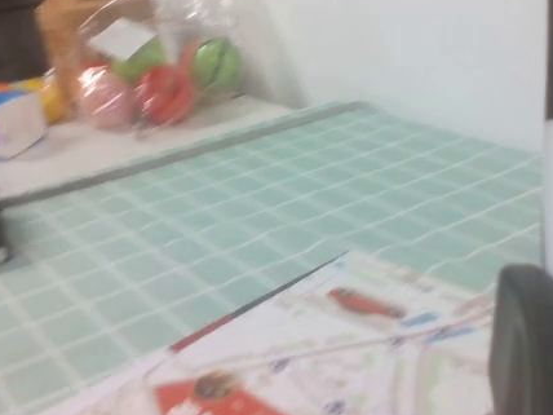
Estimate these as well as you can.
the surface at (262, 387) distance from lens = 43.9 cm
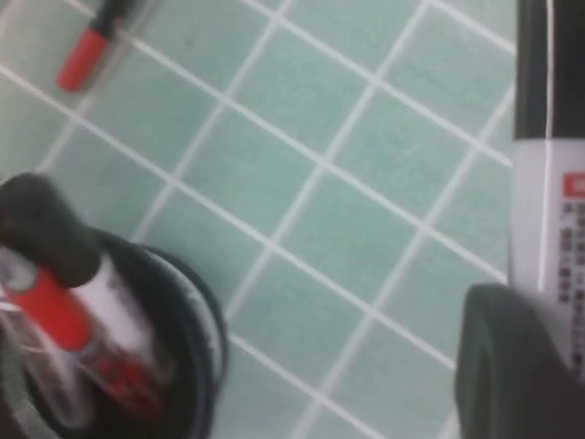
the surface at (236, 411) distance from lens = 31.4 cm
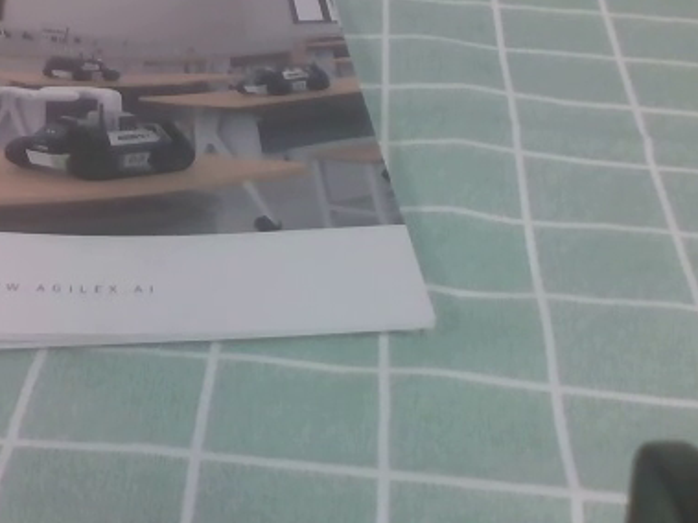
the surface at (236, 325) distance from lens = 31.4 cm
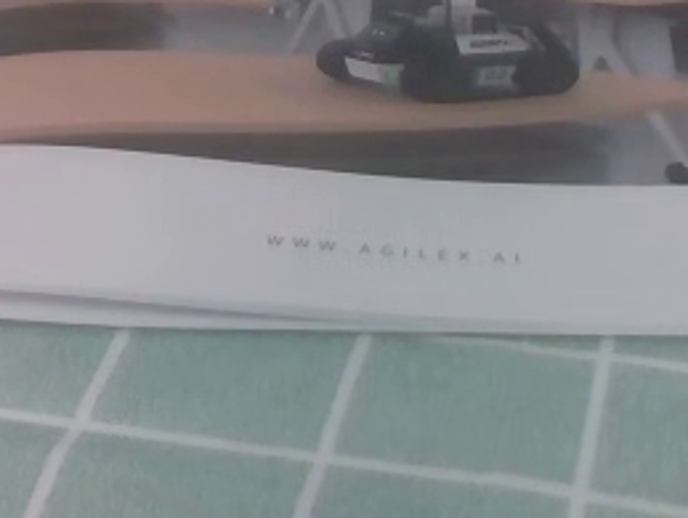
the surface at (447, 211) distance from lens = 34.4 cm
